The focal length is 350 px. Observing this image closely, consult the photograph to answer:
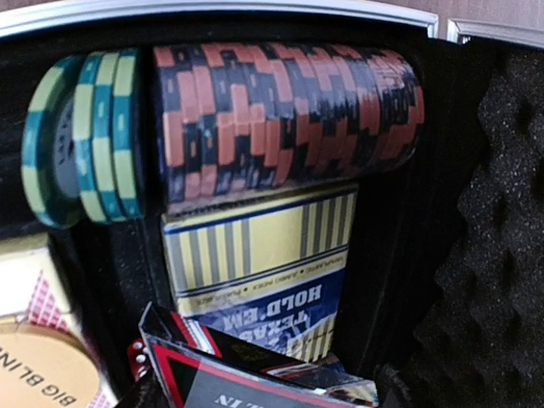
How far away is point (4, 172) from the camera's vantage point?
0.255 feet

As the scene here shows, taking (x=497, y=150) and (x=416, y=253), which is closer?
(x=497, y=150)

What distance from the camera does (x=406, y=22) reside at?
0.088 meters

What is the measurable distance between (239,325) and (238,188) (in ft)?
0.204

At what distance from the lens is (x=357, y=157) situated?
0.086 m

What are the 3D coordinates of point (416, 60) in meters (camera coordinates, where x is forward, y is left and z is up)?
(0.091, -0.042, 0.042)

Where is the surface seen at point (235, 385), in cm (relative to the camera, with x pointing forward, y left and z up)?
(7.5, 0.9, -4.3)

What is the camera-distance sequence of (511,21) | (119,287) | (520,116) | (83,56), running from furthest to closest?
(511,21), (119,287), (520,116), (83,56)

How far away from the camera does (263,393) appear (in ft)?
0.249

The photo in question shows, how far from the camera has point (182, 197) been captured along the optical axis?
72 millimetres

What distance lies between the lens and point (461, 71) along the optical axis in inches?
3.61

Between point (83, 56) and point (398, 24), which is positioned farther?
point (398, 24)

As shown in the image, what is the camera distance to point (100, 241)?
0.103 metres

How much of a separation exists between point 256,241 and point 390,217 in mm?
46

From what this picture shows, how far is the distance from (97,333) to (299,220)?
0.079m

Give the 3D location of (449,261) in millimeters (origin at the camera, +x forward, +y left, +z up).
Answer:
(126, -70, -23)

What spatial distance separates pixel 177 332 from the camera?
0.075 m

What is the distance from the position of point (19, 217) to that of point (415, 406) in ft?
0.353

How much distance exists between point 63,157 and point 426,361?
0.537 feet

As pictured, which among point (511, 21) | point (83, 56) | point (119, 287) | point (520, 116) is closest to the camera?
point (83, 56)

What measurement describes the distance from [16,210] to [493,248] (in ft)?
0.481

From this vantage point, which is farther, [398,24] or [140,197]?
[398,24]

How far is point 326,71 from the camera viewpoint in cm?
7.7
